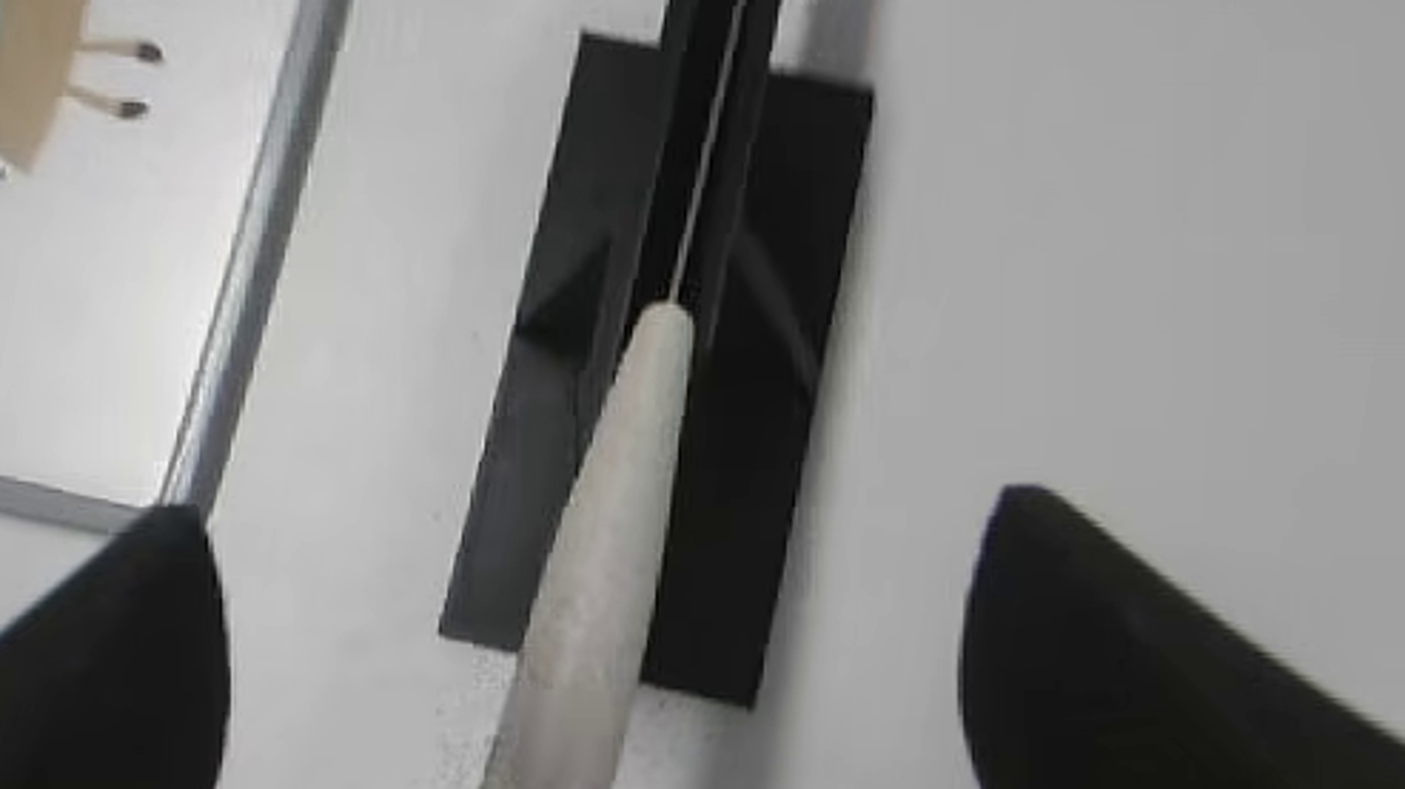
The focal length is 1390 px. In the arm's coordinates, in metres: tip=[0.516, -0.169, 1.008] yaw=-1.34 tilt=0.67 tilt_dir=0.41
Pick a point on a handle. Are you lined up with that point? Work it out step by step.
Handle: at (579, 628)
Going straight down, the gripper lands at: (713, 629)
Offset right in the picture ≈ -0.013 m
Offset up in the picture ≈ -0.001 m
Picture right, in the arm's axes = (cos(yaw), sin(yaw)) = (cos(-1.34), sin(-1.34)) = (0.229, -0.973)
Picture up, in the arm's axes = (-sin(yaw), cos(yaw)) = (0.973, 0.229)
Move = offset right × picture right + offset up × picture up = -0.013 × (0.229, -0.973) + (-0.001) × (0.973, 0.229) = (-0.004, 0.012) m
Target = tip + move = (0.516, -0.169) + (-0.004, 0.012) = (0.512, -0.157) m
Length of the move = √((-0.004)² + 0.012²) = 0.013 m
Lined up (within 0.02 m)? 0.013 < 0.02, so yes
